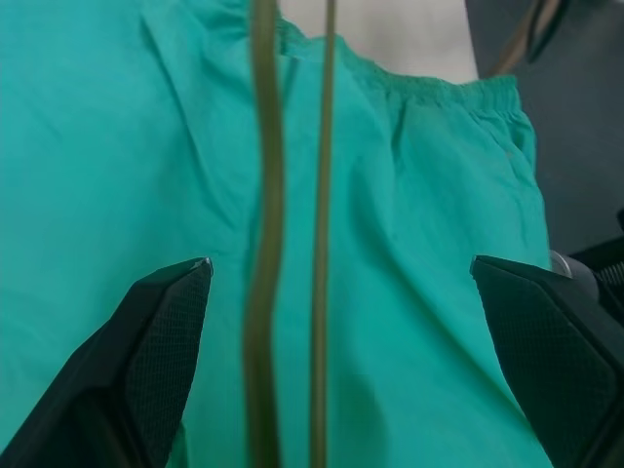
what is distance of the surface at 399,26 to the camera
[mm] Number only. 318
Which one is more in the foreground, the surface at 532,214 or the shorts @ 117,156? shorts @ 117,156
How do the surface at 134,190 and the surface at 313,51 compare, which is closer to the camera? surface at 134,190
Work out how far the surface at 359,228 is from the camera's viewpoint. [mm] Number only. 183
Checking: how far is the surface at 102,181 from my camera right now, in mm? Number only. 162
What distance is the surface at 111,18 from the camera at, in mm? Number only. 202
